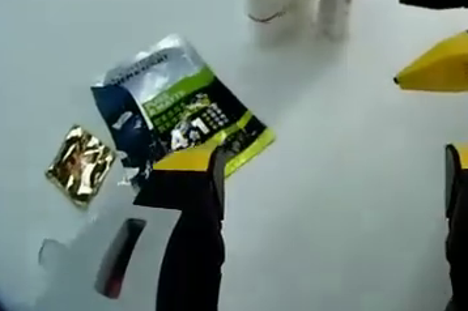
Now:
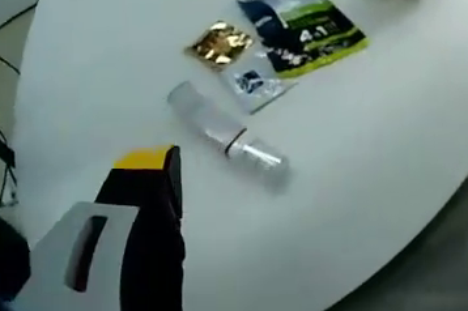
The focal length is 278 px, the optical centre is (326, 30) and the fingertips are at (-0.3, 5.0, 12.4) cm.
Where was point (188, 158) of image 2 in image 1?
out of view
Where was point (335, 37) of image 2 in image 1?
[220, 135]
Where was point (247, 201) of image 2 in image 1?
out of view
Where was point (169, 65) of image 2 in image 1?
[31, 200]
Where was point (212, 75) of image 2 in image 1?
[77, 215]
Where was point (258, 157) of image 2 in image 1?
out of view
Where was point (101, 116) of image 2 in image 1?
out of view
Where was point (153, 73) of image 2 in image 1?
[15, 215]
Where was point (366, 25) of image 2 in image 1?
[266, 102]
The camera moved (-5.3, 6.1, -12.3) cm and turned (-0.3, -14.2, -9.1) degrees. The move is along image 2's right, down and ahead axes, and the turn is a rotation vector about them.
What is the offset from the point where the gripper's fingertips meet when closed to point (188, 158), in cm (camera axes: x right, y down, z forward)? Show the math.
Match in image 1: out of view, so can't triangulate
Depth ≈ 20.0 cm
Right of the camera ≈ -11.9 cm
Down from the camera ≈ 11.1 cm
Offset = (right, down, depth) − fingertips = (-11.9, 11.1, 20.0) − (-0.3, 5.0, 12.4) = (-11.6, 6.1, 7.6) cm
Would closing now pinch that exact spot? no
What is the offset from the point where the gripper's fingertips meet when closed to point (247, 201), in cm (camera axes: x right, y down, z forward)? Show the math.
Match in image 1: out of view, so can't triangulate
Depth ≈ 18.1 cm
Right of the camera ≈ -6.2 cm
Down from the camera ≈ 13.4 cm
Offset = (right, down, depth) − fingertips = (-6.2, 13.4, 18.1) − (-0.3, 5.0, 12.4) = (-5.9, 8.4, 5.7) cm
Would closing now pinch that exact spot? no
